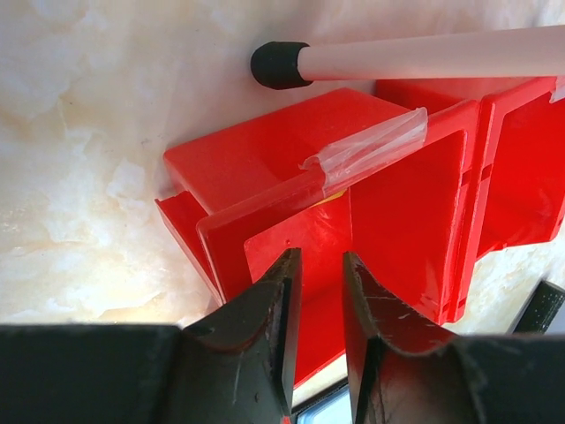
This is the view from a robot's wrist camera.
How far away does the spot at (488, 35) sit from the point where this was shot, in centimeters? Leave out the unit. 10.7
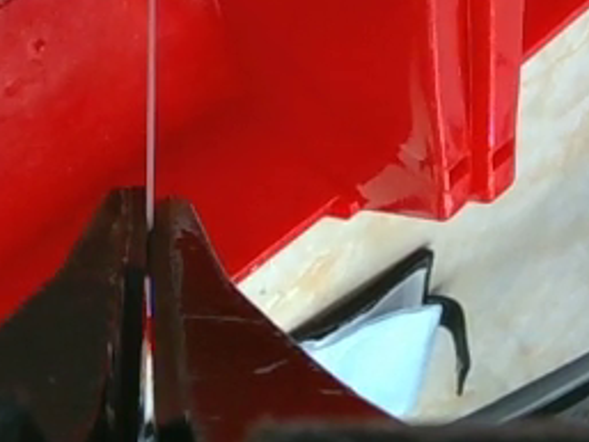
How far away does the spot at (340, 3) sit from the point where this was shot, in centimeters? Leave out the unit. 20.9
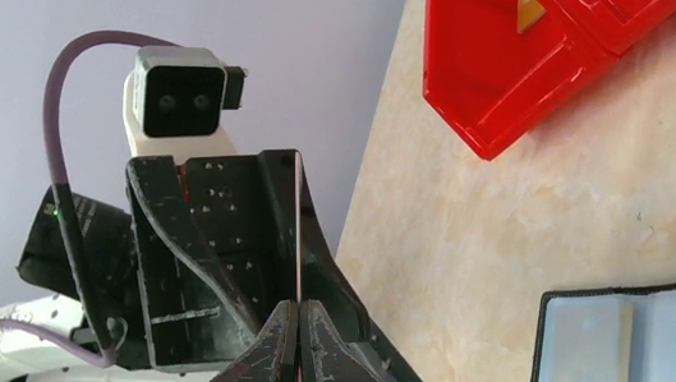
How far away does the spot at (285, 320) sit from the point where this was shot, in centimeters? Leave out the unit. 12.1
